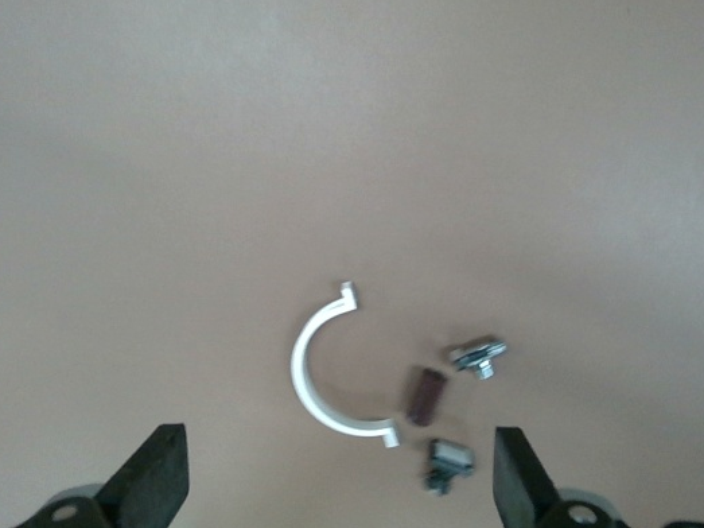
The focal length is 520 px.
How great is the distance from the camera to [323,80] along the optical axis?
21.66 inches

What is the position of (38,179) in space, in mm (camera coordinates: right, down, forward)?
(-356, -96, 603)

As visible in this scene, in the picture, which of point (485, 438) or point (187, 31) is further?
point (485, 438)

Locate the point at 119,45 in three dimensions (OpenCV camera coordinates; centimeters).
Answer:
(-24.9, -23.4, 56.3)

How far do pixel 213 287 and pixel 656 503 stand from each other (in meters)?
0.589

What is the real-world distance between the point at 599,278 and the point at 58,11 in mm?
652

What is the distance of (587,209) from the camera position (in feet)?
1.808

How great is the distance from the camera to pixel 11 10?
0.566 m

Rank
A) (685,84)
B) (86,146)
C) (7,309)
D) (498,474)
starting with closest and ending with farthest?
1. (498,474)
2. (685,84)
3. (86,146)
4. (7,309)

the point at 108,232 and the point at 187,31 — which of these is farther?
the point at 108,232

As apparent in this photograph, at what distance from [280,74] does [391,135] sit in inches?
5.24

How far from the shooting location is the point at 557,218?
0.556 metres

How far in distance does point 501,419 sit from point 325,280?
265mm

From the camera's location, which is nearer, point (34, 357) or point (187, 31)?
point (187, 31)

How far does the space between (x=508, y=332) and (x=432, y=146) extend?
0.225 meters

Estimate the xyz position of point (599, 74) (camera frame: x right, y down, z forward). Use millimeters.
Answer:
(255, -195, 522)

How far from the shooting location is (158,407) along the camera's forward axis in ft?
2.131

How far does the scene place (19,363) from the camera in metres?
0.655

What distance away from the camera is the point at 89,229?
2.001 ft

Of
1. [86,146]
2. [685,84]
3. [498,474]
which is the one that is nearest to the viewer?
[498,474]

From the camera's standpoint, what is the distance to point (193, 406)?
0.645m

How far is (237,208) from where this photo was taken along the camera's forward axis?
1.929ft

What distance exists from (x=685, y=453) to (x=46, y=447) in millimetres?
786
